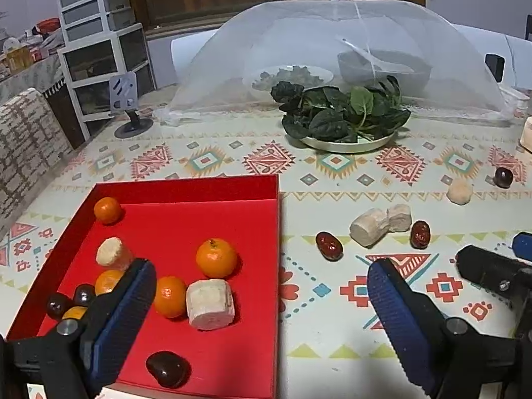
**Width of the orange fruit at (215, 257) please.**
About 1.4 in.

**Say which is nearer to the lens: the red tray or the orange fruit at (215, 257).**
The orange fruit.

